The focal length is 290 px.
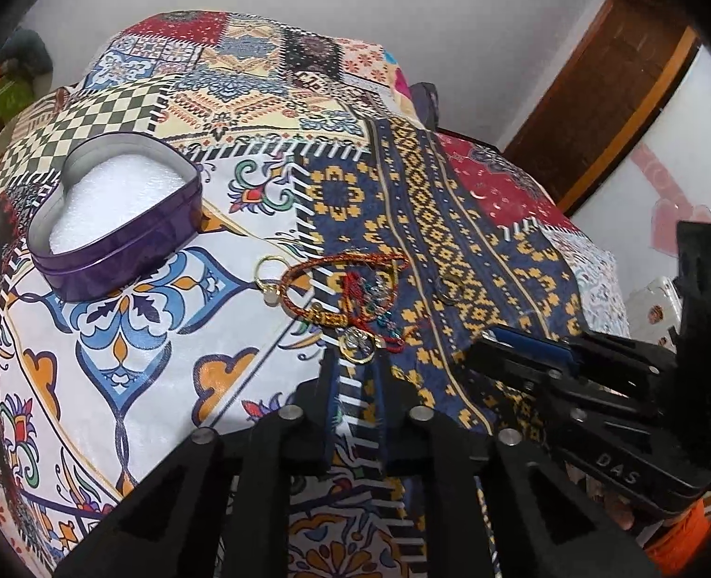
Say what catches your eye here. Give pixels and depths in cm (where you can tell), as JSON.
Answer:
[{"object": "heart-shaped tin", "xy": [118, 218], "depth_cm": 10.0}, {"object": "tangled bracelets", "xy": [347, 289]}]

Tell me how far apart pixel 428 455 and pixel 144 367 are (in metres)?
0.11

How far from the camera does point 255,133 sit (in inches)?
6.75

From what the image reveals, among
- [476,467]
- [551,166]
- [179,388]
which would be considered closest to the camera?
[476,467]

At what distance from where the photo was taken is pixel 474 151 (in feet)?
0.88

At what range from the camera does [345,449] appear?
10.8 centimetres

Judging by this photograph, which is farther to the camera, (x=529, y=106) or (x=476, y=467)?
(x=529, y=106)

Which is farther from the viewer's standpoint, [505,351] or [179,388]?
[505,351]

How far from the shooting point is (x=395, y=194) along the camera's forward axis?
0.693 feet

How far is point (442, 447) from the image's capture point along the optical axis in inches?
2.48

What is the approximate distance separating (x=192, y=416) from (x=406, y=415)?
0.08 m

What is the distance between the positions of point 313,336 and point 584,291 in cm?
19.9

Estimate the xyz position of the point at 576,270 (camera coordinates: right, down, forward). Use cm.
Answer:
(17.1, -1.4, 17.3)

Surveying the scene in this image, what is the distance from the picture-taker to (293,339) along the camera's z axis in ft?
0.43

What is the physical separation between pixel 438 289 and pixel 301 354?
103 mm

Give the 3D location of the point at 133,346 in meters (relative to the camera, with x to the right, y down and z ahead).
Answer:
(-0.094, 0.024, 0.093)

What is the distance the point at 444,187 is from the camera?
23.7 centimetres

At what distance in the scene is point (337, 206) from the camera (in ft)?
0.62
